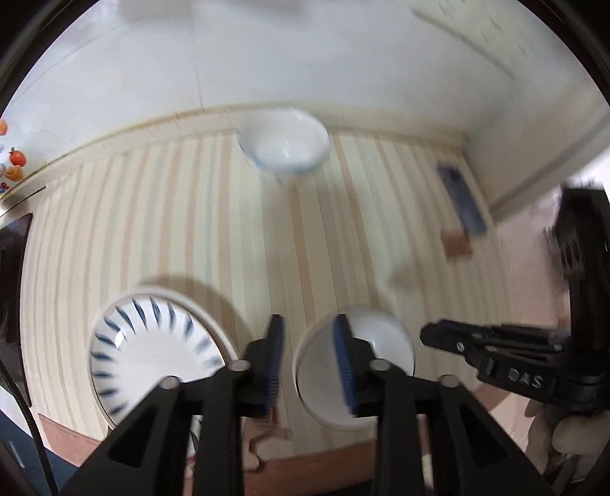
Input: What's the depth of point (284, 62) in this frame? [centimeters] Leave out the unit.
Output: 23.2
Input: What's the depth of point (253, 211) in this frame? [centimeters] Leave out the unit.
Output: 29.5
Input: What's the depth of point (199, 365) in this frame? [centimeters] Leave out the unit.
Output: 20.9
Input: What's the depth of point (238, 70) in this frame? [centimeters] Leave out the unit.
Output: 23.2
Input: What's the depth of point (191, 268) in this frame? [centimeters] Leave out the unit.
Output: 25.9
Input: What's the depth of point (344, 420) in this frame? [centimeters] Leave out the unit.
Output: 17.0
